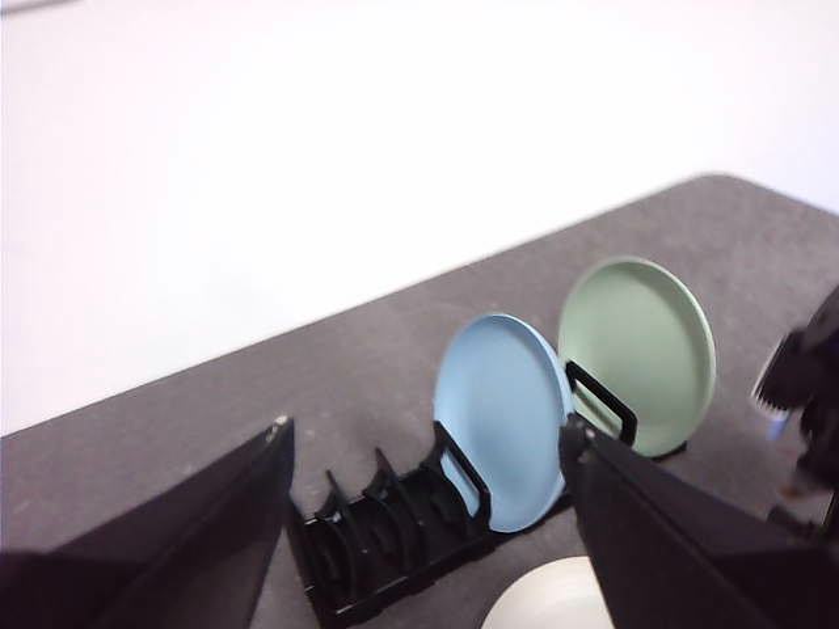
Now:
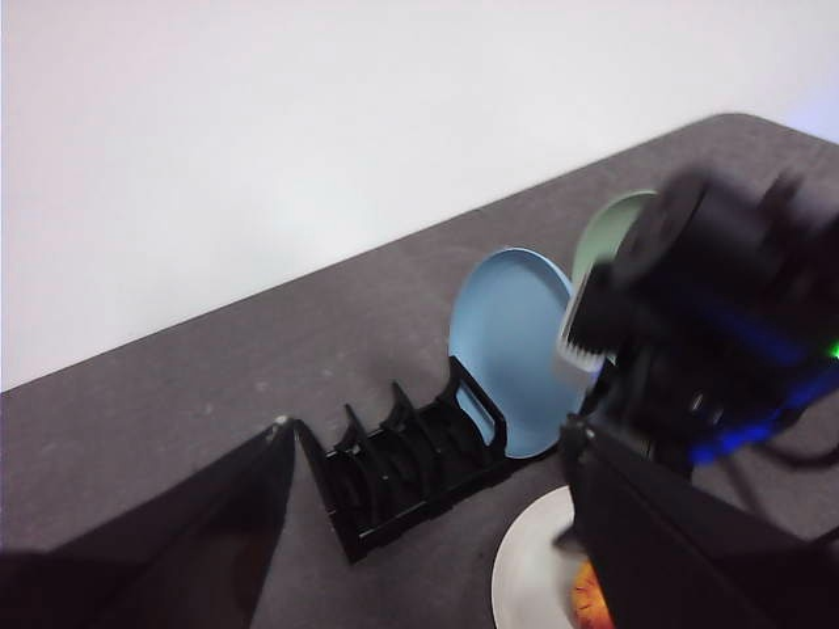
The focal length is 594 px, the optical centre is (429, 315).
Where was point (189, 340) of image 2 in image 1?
[172, 395]
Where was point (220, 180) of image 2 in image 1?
[211, 236]
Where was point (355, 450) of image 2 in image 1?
[336, 518]
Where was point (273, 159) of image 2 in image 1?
[264, 216]
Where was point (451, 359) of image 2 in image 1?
[435, 424]
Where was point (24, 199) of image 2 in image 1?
[12, 255]
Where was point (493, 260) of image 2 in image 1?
[478, 324]
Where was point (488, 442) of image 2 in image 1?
[472, 513]
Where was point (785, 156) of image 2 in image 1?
[770, 218]
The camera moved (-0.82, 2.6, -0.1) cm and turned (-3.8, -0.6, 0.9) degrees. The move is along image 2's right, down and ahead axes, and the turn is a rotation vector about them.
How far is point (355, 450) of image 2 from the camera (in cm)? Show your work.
In image 1: (336, 518)
Lens distortion: small
Corrected for the turn = (336, 518) rotated by (3.8, 0.6, -0.9) degrees = (347, 476)
Disparity in y = 476 - 450 = 26 px
Pixels from centre = 476 - 315 = 161 px
Depth = (focal length * move down - pixels from centre * move ahead) / disparity = (594 * 2.6 - 161 * (-0.1)) / 26 = (1544.4 - (-16.1)) / 26 = 1560.5 / 26 = 60.0 cm
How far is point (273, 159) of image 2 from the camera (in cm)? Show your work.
In image 1: (264, 216)
Lens distortion: small
Corrected for the turn = (264, 216) rotated by (3.8, 0.6, -0.9) degrees = (267, 178)
Disparity in y = 178 - 159 = 19 px
Pixels from centre = 178 - 315 = -137 px
Depth = (focal length * move down - pixels from centre * move ahead) / disparity = (594 * 2.6 - (-137) * (-0.1)) / 19 = (1544.4 - 13.7) / 19 = 1530.7 / 19 = 80.6 cm
